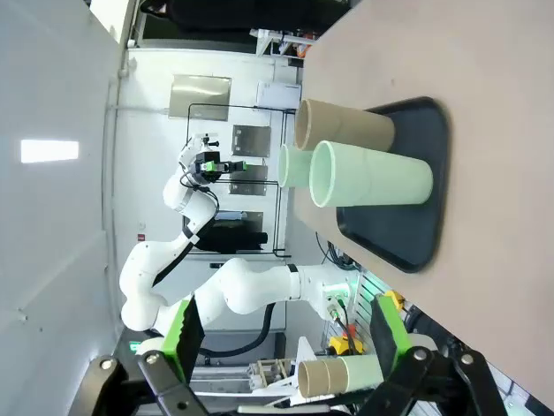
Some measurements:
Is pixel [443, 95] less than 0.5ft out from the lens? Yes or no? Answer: No
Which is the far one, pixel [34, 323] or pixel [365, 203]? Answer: Pixel [34, 323]
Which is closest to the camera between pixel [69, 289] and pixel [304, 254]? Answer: Pixel [69, 289]
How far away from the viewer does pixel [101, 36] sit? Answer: 9.5ft
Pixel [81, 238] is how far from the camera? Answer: 10.0ft
